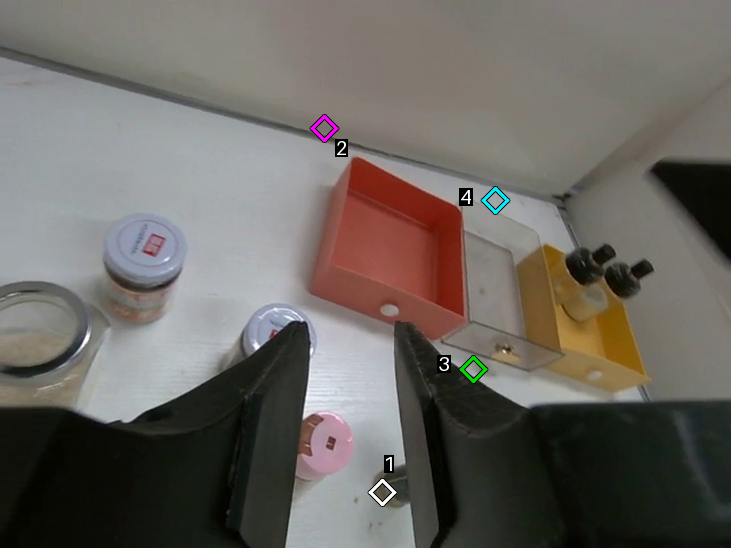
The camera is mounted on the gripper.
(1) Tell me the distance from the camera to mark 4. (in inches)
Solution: 32.7 inches.
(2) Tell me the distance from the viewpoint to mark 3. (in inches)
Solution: 23.4 inches.
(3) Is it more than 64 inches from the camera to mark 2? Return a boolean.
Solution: False
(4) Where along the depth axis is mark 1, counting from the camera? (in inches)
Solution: 17.5 inches.
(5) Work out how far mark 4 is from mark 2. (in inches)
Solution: 13.6 inches.
